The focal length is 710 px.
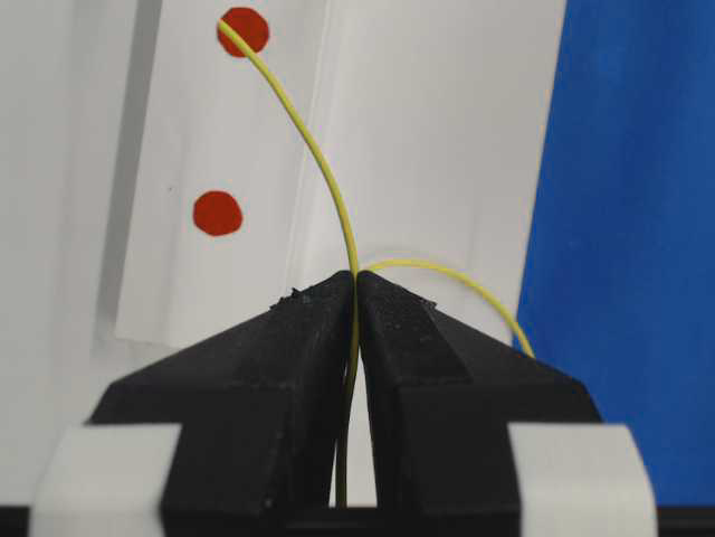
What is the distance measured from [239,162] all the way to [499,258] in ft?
0.329

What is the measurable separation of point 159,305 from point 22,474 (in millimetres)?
86

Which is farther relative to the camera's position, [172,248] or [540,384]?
[172,248]

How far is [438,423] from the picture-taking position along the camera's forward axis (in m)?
0.072

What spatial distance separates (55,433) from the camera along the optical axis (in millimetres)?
261

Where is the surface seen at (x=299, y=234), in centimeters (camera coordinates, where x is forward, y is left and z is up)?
(25.7, 1.6, 1.1)

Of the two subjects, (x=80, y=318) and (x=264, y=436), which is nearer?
(x=264, y=436)

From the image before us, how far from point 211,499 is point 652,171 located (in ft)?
0.826

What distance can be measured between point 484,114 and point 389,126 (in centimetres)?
3.5

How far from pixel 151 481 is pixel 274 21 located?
0.658 ft

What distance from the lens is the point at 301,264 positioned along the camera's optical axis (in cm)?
25.9

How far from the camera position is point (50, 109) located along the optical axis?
253mm

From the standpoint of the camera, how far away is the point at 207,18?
237 mm

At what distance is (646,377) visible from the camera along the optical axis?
0.903 feet

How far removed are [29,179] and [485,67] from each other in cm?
16.9

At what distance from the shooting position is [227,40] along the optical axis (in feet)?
0.779

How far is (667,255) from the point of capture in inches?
10.73

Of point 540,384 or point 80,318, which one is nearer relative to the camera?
point 540,384

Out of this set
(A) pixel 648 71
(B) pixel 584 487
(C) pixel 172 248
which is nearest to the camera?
(B) pixel 584 487

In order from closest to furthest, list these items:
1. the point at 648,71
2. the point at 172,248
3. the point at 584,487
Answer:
the point at 584,487
the point at 172,248
the point at 648,71

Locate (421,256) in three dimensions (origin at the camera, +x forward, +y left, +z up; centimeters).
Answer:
(26.1, -2.8, 0.3)

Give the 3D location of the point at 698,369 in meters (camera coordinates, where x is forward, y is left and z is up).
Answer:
(0.275, -0.137, -0.041)

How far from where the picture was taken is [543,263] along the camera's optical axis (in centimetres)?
27.2
